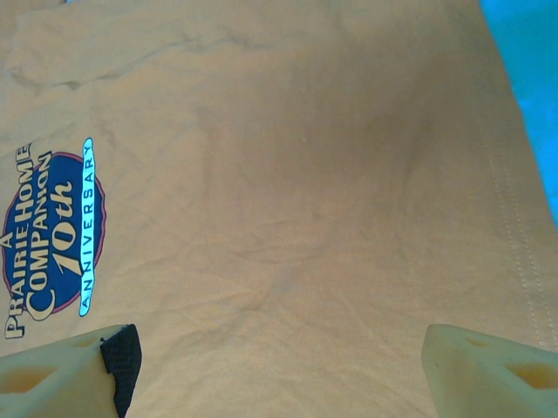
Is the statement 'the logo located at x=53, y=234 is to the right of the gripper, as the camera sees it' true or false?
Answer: False
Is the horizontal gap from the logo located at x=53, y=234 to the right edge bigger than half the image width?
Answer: Yes
